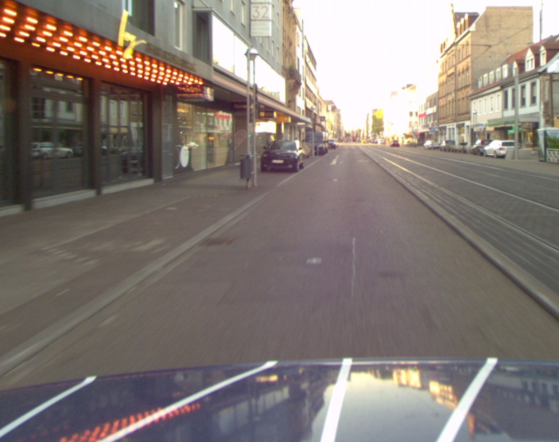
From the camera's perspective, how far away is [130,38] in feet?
30.1

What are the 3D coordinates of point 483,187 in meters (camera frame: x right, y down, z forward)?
(6.33, -0.98, 12.51)

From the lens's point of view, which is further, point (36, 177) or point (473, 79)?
point (473, 79)

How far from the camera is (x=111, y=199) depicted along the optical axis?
12231 mm

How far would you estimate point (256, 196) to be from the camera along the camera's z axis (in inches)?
505

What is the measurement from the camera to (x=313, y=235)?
7.67 meters

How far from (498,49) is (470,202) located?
52930mm

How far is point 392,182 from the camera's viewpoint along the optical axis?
15.1 m

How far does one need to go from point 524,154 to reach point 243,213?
28528 millimetres

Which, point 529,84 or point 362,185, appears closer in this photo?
point 362,185

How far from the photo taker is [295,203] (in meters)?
11.3

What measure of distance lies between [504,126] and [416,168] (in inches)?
1096

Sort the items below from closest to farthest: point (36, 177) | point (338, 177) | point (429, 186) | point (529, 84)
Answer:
point (36, 177), point (429, 186), point (338, 177), point (529, 84)

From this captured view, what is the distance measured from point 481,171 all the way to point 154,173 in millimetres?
13663

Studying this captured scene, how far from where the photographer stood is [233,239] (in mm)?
7829

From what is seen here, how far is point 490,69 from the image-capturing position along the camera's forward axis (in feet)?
169

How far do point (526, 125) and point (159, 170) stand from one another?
32238 mm

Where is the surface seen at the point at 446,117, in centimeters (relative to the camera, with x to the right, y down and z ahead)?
(2866, -1746, 6800)

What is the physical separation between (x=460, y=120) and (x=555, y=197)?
54.7m

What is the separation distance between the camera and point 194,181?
54.7 ft

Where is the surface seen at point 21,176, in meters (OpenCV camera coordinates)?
(-5.03, -0.99, 9.43)

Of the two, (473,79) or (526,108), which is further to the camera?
(473,79)

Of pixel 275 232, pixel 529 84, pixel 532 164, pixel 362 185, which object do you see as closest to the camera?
pixel 275 232
